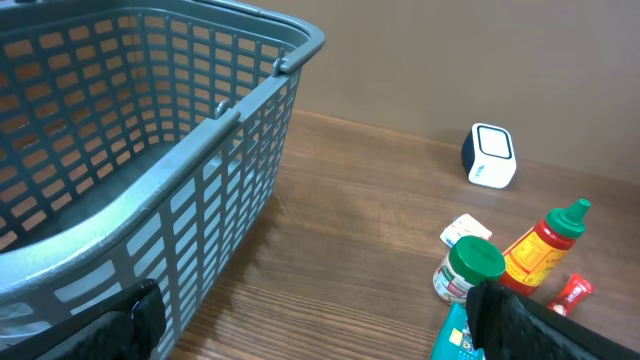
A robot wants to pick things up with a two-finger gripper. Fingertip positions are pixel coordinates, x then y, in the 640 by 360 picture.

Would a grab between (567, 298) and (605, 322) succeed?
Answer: No

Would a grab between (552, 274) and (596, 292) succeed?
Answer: Yes

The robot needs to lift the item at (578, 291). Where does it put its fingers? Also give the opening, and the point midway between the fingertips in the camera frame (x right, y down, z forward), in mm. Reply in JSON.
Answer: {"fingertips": [[555, 285], [586, 308]], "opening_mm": 47, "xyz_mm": [386, 179, 497]}

